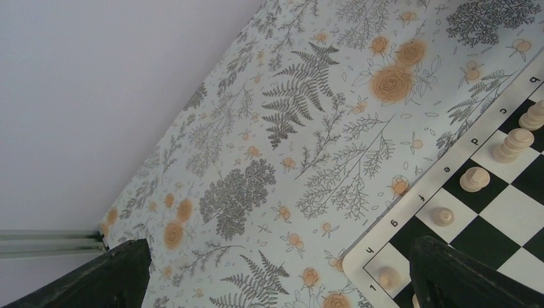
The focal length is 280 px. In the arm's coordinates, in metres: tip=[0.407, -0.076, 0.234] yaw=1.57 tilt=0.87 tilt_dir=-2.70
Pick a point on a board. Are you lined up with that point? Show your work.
Board: pixel (495, 230)
Going straight down, the gripper lands at: (379, 247)
Gap right in the picture ~ 0.099 m
Gap up in the picture ~ 0.013 m
Picture right, in the arm's axes = (cos(yaw), sin(yaw)) = (cos(1.57), sin(1.57)) = (0.001, 1.000)
Picture up, in the arm's axes = (-sin(yaw), cos(yaw)) = (-1.000, 0.001)
Move = gap right * picture right + gap up * picture up = 0.099 * (0.001, 1.000) + 0.013 * (-1.000, 0.001) = (-0.013, 0.099) m
New position = tip + move = (0.407, -0.076) + (-0.013, 0.099) = (0.394, 0.023) m
Distance to move = sqrt((-0.013)**2 + 0.099**2) = 0.100 m
Lined up (within 0.02 m)? 0.100 >= 0.02, so no
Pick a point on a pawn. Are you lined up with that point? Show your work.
Pawn: pixel (518, 141)
Going straight down, the gripper lands at: (379, 247)
Gap right in the picture ~ 0.120 m
Gap up in the picture ~ 0.077 m
Picture right, in the arm's axes = (cos(yaw), sin(yaw)) = (cos(1.57), sin(1.57)) = (0.001, 1.000)
Picture up, in the arm's axes = (-sin(yaw), cos(yaw)) = (-1.000, 0.001)
Move = gap right * picture right + gap up * picture up = 0.120 * (0.001, 1.000) + 0.077 * (-1.000, 0.001) = (-0.077, 0.120) m
New position = tip + move = (0.407, -0.076) + (-0.077, 0.120) = (0.330, 0.044) m
Distance to move = sqrt((-0.077)**2 + 0.120**2) = 0.143 m
Lined up (within 0.02 m)? 0.143 >= 0.02, so no
